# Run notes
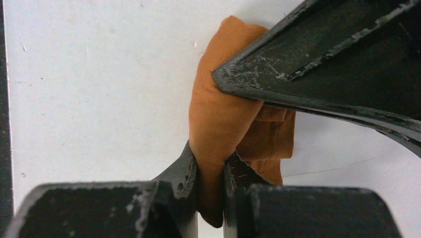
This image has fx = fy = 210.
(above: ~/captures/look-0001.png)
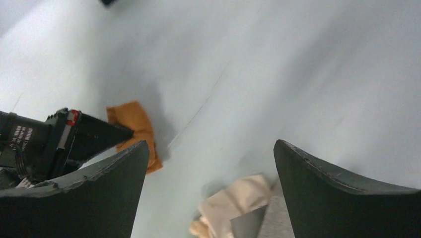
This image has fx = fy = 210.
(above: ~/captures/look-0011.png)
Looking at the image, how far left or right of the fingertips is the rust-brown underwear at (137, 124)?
It's 11.8 cm to the left.
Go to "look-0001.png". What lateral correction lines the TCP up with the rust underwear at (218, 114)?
Approximately 0.4 cm to the right.
